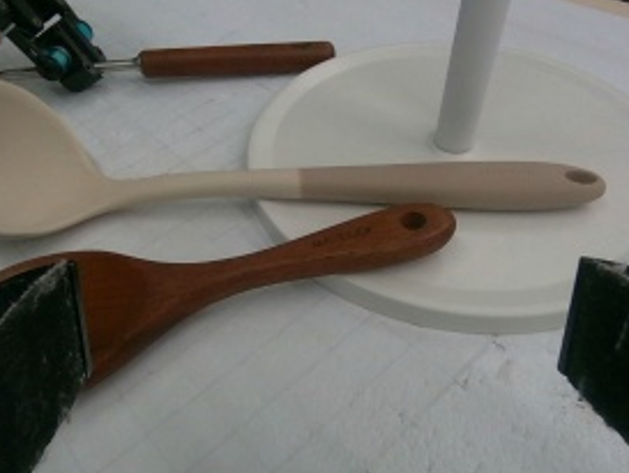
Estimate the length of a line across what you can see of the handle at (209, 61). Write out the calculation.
True size ≈ 12.2 cm
Edge pixels: (141, 64), (332, 56)
Size in the image = √((332 - 141)² + (64 - 56)²) = 191 px
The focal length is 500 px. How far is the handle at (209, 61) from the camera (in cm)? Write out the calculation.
Distance = focal length · true size / size in the image = 500 · 12.2 / 191 = 31.9 cm
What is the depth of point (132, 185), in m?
0.241
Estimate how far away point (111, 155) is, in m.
0.283
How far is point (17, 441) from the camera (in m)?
0.070
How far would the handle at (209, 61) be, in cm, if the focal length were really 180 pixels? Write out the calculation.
Distance = focal length · true size / size in the image = 180 · 12.2 / 191 = 11.5 cm
